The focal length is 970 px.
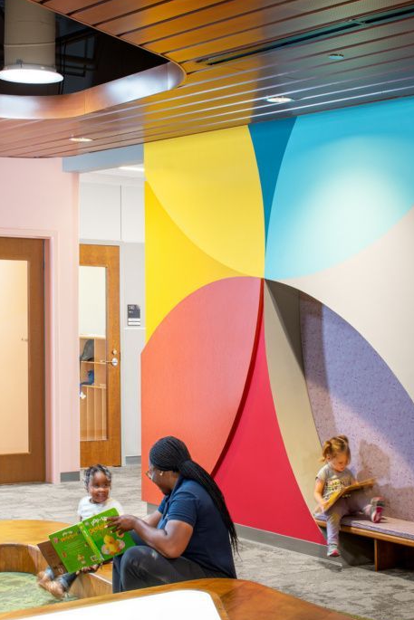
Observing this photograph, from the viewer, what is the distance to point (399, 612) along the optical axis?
202 inches

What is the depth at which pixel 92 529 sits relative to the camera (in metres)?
4.55

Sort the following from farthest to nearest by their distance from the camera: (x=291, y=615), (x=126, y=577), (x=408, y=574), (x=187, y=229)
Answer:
1. (x=187, y=229)
2. (x=408, y=574)
3. (x=126, y=577)
4. (x=291, y=615)

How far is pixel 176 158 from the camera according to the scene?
24.6 feet

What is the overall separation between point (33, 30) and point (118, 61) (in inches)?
86.3

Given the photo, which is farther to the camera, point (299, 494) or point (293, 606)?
point (299, 494)

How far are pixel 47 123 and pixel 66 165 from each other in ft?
6.40

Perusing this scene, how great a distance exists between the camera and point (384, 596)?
17.8 feet

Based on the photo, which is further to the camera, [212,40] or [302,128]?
[302,128]

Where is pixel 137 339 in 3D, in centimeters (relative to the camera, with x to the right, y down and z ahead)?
(-75, 32, 1035)

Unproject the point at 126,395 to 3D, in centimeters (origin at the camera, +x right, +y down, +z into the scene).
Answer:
(-86, 92, 1030)

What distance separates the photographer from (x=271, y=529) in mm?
6773

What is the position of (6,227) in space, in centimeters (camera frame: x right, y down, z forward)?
(-185, -76, 896)

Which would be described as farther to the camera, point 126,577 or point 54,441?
point 54,441

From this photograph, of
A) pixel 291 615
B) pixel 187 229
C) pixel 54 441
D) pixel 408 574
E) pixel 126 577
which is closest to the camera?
pixel 291 615

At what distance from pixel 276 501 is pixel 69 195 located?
3.90 meters

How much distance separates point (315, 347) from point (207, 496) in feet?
9.10

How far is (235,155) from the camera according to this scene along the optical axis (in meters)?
7.03

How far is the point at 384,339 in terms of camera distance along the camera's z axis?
233 inches

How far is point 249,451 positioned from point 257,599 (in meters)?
3.30

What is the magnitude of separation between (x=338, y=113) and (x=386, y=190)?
0.70m

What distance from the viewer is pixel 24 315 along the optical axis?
9189 mm

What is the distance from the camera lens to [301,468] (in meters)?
6.60
